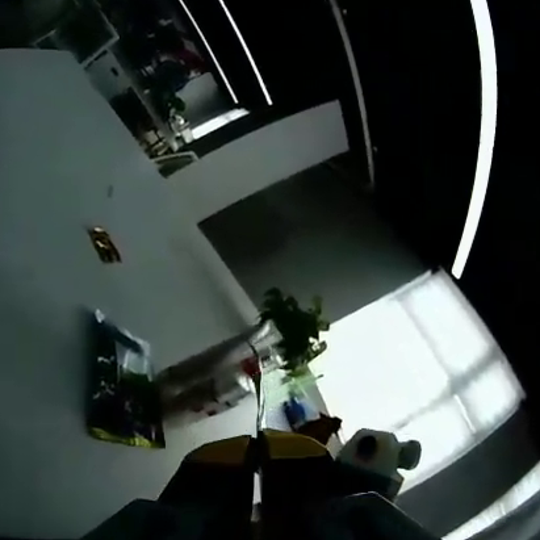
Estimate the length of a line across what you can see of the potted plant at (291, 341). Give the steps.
Actual size ≈ 28.6 cm
Endpoints: (285, 370), (299, 304)
Size in the image = √((299 - 285)² + (370 - 304)²) = 67 px
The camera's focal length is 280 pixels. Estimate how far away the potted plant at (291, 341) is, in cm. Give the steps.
Distance = focal length × actual size / size in the image = 280 × 28.6 / 67 = 119.5 cm
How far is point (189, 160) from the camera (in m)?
1.79
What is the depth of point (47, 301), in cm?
23.8
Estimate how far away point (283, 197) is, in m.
3.76
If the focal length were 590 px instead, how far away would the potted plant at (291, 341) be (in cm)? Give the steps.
Distance = focal length × actual size / size in the image = 590 × 28.6 / 67 = 251.9 cm
